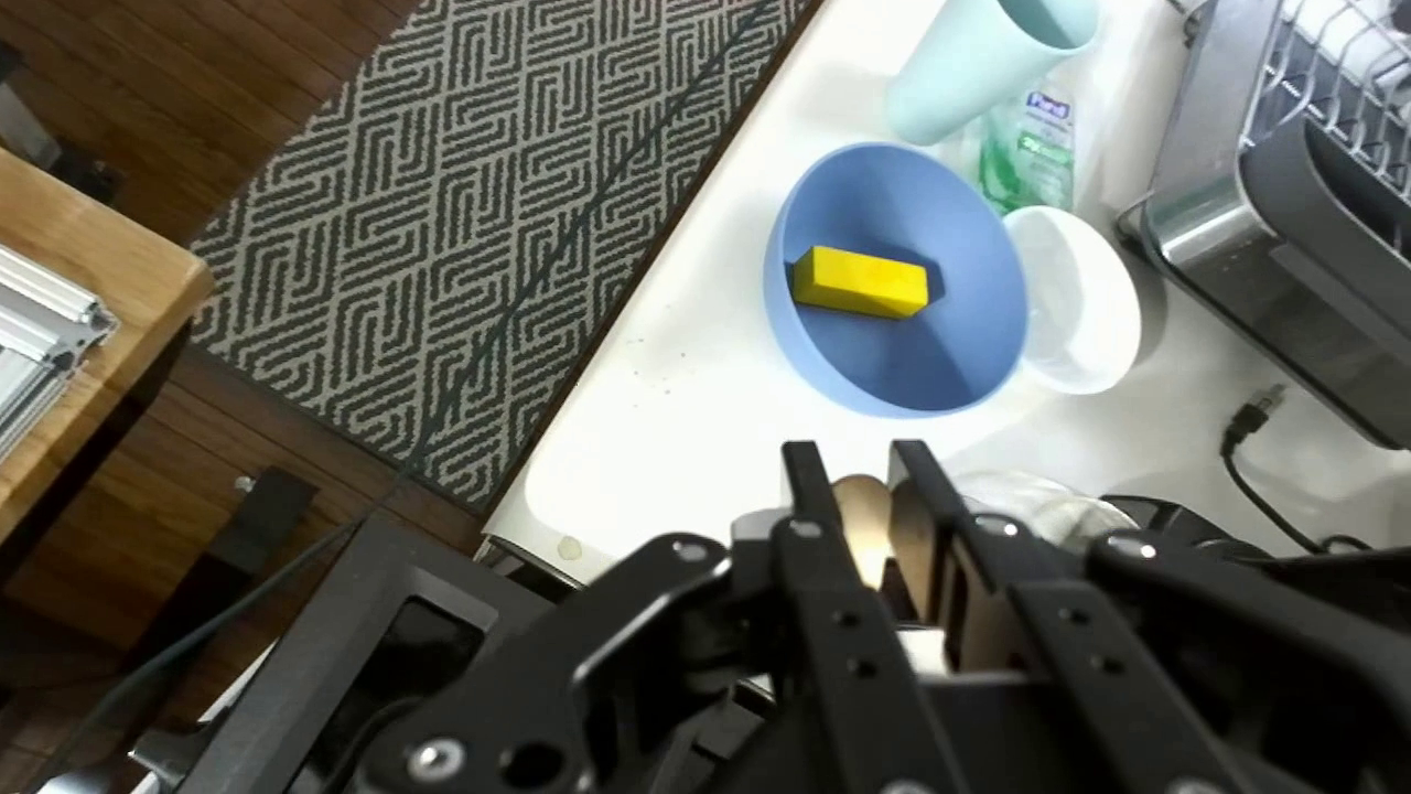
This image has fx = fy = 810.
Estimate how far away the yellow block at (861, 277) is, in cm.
49.7
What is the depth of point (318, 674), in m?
0.337
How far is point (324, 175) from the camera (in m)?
1.363
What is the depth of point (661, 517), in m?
0.445
